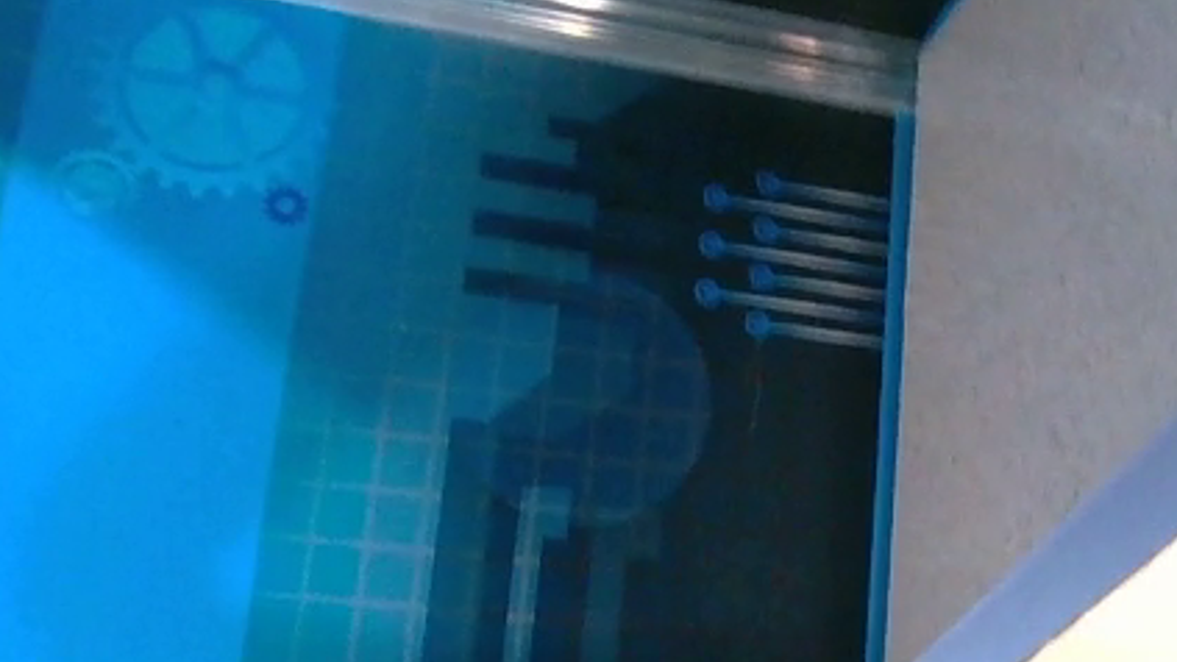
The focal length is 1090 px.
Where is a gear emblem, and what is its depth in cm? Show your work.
Position in the image: (210, 93)
Edge pixels: (101, 100), (310, 100)
Apparent size = 310 - 101 = 209 px
Physical size ≈ 13.4 cm
Distance from the camera = focal length · physical size / apparent size = 1090 · 13.4 / 209 = 69.9 cm
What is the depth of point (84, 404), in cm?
69.3
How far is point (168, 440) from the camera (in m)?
0.700
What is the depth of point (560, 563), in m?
0.742
